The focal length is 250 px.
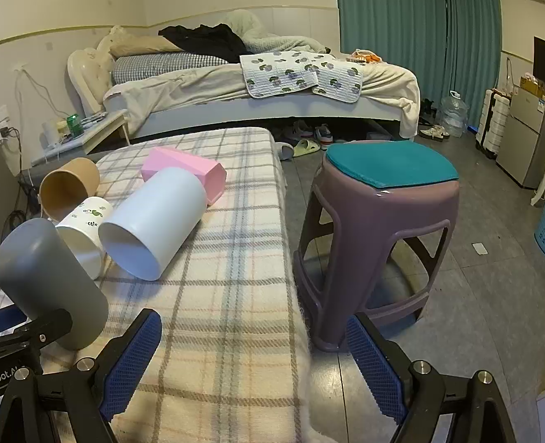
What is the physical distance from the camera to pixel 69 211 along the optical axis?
0.307 metres

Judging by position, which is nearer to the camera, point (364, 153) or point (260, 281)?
point (260, 281)

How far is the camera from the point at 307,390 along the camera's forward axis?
0.143 metres

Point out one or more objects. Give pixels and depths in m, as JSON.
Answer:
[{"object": "bed", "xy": [199, 112], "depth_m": 1.317}, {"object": "pink box", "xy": [190, 161], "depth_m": 0.279}, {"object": "leaf-patterned cup", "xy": [84, 234], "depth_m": 0.185}, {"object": "brown paper cup", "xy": [67, 193], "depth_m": 0.325}, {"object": "purple stool", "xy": [378, 238], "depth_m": 0.434}, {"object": "white cup", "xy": [152, 226], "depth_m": 0.187}]

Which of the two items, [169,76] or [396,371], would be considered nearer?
[396,371]

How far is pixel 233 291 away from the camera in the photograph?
203 mm

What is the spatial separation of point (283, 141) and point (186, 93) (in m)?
0.706

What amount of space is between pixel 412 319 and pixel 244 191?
0.701 meters

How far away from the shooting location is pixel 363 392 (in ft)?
1.758

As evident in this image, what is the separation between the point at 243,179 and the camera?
0.346 meters

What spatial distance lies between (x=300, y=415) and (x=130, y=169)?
1.495ft

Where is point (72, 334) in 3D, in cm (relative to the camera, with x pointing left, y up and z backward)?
(16.0, -8.8, -14.2)

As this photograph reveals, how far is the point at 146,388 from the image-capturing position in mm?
134

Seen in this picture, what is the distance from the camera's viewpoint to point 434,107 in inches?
102.97

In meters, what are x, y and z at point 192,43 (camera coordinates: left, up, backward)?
(0.478, 1.160, -1.282)

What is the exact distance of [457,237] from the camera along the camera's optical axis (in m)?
0.969

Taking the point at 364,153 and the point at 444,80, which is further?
the point at 444,80

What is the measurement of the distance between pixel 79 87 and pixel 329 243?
1.637 meters
